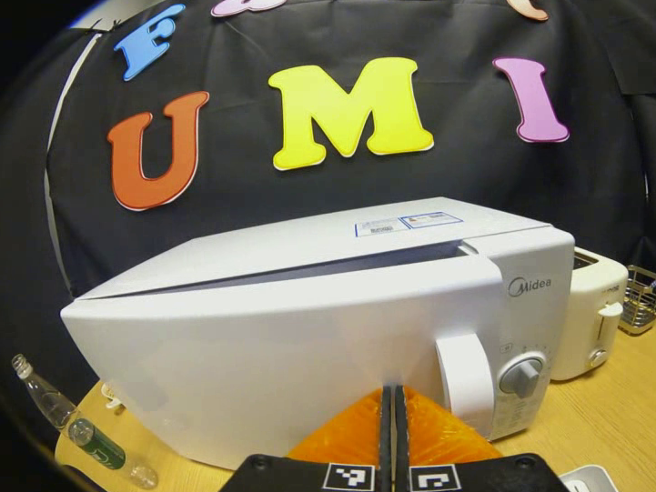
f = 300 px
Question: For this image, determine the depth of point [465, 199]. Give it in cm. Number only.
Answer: 60.6

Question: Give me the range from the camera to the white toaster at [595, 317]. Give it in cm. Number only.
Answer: 19.5

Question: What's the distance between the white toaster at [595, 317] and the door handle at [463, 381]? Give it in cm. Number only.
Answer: 23.1

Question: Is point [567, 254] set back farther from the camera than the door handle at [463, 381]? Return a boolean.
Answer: True

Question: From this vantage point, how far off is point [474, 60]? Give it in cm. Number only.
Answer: 53.0

